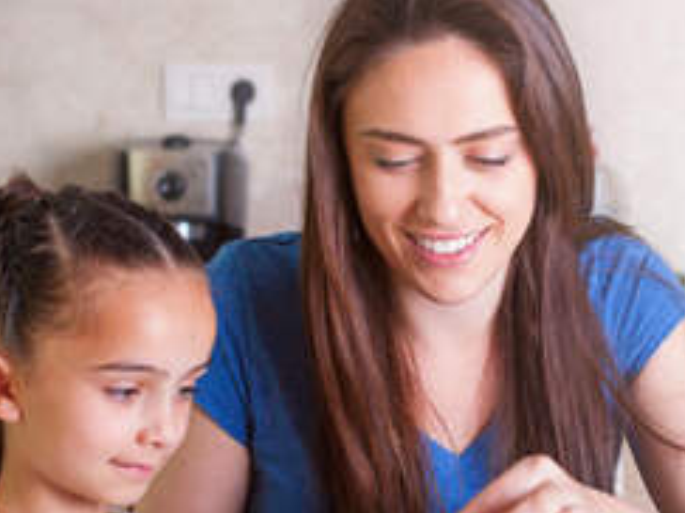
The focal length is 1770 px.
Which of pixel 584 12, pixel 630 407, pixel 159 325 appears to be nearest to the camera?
pixel 159 325

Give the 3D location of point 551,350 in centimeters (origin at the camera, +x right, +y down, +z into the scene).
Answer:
(19, 9, 162)

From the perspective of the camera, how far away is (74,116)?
3.37 meters

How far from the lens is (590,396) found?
1618mm

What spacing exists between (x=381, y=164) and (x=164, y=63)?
1882mm

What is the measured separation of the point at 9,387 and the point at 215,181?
174 centimetres

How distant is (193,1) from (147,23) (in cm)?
9

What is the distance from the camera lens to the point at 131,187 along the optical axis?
3153 millimetres

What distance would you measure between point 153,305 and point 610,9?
2.11 m

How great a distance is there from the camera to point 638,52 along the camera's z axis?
3346mm

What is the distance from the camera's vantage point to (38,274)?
4.66 ft

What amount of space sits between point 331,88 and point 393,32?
9cm

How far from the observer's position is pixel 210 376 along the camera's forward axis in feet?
5.54

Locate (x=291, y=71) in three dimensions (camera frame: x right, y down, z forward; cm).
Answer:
(-9, -34, 334)

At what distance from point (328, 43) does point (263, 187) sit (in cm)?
172

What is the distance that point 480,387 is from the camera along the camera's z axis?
1.67m

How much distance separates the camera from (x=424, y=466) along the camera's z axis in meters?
1.62

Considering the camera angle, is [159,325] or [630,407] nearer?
[159,325]

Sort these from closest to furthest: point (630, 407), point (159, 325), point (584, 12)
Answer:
1. point (159, 325)
2. point (630, 407)
3. point (584, 12)

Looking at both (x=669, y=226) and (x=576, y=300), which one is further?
(x=669, y=226)

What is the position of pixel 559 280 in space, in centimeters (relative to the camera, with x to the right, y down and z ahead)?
(20, 2, 163)

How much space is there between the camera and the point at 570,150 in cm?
159
